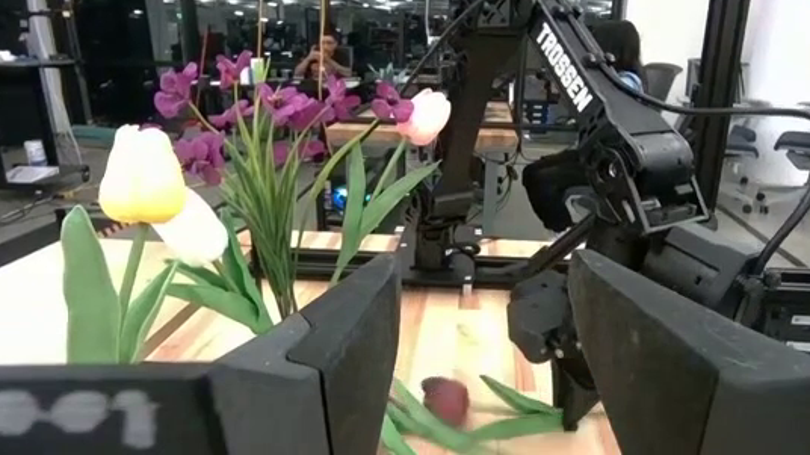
To slide the pink tulip at (426,115) until it touches the white tulip at (191,225), which way, right or left, must the pink tulip at (426,115) be pushed as seen in the image? Format: JSON
Answer: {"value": "left"}
Looking from the camera, where would a wedge on the white tulip at (191,225) stop it from drifting sideways into the pink tulip at (426,115), right or left? Format: JSON
Answer: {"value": "right"}
If you rotated this photo by 180 degrees, would the pink tulip at (426,115) be the lower of the two, compared with the white tulip at (191,225)? Format: JSON
Answer: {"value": "yes"}
